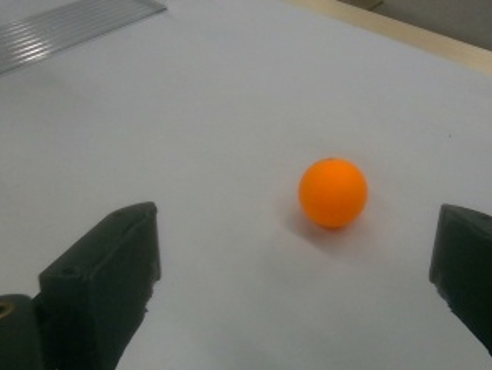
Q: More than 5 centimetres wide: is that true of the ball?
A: no
